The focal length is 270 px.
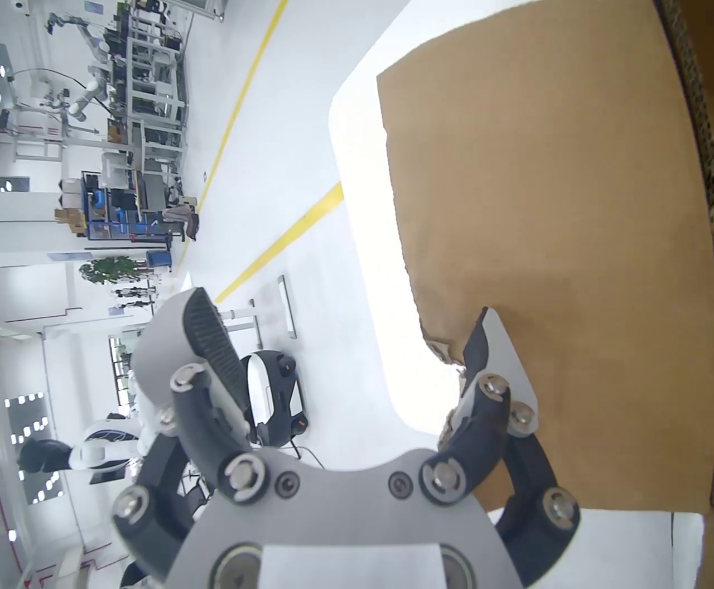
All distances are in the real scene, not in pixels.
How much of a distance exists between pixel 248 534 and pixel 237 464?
1.4cm

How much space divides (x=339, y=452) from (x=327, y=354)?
651 mm

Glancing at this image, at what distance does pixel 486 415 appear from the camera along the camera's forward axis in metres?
0.075

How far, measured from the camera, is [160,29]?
348.5cm

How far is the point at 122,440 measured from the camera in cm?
132.4

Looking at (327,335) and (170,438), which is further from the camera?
(327,335)

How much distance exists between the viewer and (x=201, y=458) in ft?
0.210

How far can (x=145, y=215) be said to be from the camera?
475.3 centimetres

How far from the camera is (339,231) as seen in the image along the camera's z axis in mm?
1460

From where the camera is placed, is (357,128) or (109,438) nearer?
(357,128)

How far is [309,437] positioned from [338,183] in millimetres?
1770

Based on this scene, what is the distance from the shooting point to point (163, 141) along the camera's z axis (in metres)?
4.042

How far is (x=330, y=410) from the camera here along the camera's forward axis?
173.8 cm

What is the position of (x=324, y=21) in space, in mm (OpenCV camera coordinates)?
(-129, -1474, 1333)

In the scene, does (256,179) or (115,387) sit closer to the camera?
(256,179)

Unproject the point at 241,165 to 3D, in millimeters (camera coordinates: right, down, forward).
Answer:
(-969, -1191, 2372)

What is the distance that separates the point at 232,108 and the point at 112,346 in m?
6.547

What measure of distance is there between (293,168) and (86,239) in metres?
5.867

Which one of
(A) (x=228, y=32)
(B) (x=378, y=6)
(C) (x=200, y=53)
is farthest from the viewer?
(C) (x=200, y=53)

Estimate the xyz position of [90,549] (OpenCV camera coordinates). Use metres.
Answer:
(-5.509, 5.381, 4.873)

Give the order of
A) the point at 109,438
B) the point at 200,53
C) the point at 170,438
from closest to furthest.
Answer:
the point at 170,438 → the point at 109,438 → the point at 200,53

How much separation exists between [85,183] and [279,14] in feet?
17.537

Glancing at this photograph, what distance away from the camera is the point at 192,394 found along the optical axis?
0.073 metres
